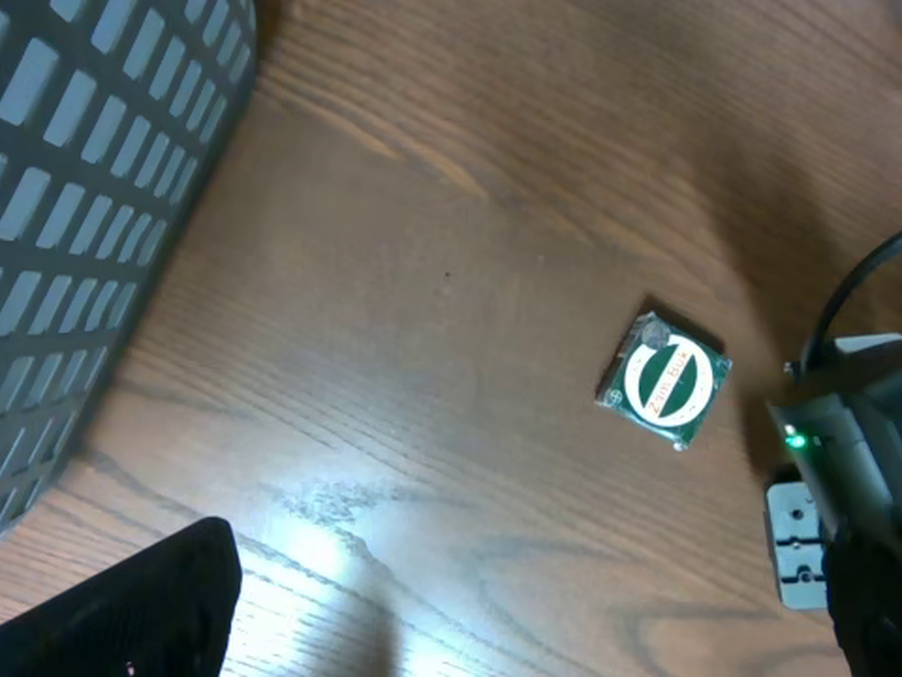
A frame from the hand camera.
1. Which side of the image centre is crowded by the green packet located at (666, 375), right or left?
right
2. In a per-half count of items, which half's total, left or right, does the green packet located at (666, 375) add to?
right
